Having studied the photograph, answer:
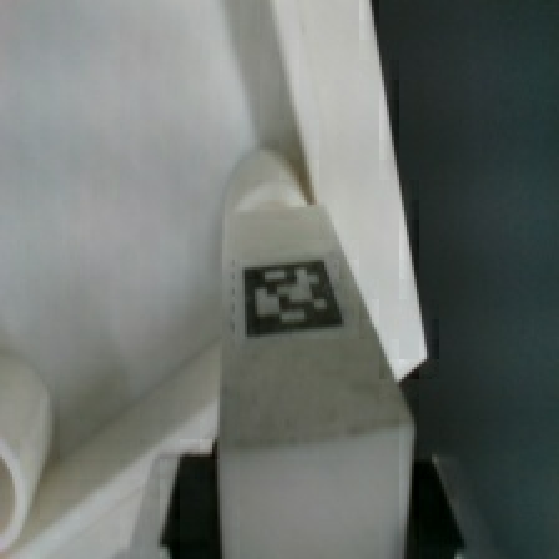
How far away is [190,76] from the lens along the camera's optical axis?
0.147 meters

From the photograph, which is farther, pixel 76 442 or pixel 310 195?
pixel 76 442

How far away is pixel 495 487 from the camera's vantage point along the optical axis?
21.1 centimetres

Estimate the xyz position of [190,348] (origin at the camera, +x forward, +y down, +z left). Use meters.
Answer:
(0.171, 0.018, 0.040)

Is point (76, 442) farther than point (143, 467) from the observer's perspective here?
Yes

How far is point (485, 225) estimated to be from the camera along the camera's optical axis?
0.176 m

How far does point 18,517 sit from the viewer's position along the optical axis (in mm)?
149

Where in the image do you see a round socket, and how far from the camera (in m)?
(21,437), 0.150 m

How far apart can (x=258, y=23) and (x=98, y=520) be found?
0.124 m

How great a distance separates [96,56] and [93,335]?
0.210 feet

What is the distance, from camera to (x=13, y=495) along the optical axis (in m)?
0.150

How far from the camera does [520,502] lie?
0.216 meters

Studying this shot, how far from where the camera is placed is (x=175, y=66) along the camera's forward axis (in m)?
0.146

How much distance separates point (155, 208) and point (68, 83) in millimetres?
39

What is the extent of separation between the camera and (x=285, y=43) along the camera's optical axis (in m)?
0.122

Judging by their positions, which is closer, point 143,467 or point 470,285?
point 143,467

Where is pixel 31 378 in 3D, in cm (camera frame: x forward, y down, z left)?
(16.2, 2.4, 10.3)

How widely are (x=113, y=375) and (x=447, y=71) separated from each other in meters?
0.156
